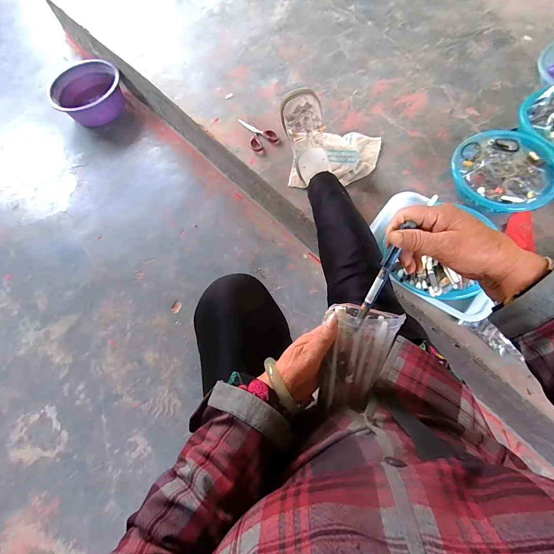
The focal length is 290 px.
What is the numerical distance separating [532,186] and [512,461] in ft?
1.948

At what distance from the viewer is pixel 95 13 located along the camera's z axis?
1228mm

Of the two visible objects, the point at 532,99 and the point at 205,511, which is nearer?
the point at 205,511

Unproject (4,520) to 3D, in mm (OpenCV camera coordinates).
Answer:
(-695, 621, 751)

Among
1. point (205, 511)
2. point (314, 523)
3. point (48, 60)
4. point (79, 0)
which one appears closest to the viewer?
point (314, 523)

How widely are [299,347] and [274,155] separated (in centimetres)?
67.3

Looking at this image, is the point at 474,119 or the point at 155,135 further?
the point at 155,135

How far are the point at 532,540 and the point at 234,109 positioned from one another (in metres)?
1.074

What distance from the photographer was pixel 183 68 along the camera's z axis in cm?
103.9

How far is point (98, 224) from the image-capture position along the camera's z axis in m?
1.031

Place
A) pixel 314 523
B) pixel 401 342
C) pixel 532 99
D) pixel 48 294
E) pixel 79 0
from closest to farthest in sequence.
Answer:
pixel 314 523 → pixel 401 342 → pixel 532 99 → pixel 48 294 → pixel 79 0

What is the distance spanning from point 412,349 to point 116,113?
1415 mm

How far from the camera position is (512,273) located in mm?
279

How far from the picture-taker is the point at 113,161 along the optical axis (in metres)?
1.142

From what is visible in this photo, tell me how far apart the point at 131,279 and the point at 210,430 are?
2.413 feet

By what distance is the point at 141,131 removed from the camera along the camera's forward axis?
1193mm

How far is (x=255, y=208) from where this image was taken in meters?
1.016

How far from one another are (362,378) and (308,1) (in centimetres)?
143.0

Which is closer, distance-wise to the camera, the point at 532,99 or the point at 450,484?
the point at 450,484

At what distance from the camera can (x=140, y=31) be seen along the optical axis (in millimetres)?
1168

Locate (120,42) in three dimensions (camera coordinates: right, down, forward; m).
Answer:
(-0.612, -0.917, 1.147)

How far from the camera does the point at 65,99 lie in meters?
1.170

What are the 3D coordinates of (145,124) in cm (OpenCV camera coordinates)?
(-53.6, -62.5, 120.3)
